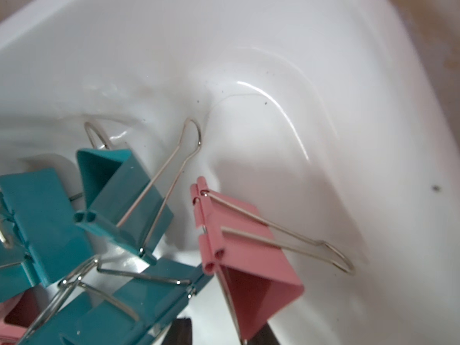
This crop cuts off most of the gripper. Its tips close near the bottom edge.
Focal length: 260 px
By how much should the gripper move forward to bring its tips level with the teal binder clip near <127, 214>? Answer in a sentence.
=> The fingertips would draw level with the teal binder clip near <127, 214> after a forward move of 0.7 inches.
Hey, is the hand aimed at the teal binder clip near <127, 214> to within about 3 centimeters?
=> no
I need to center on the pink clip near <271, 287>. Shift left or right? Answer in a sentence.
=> The pink clip near <271, 287> lies to the gripper's right.
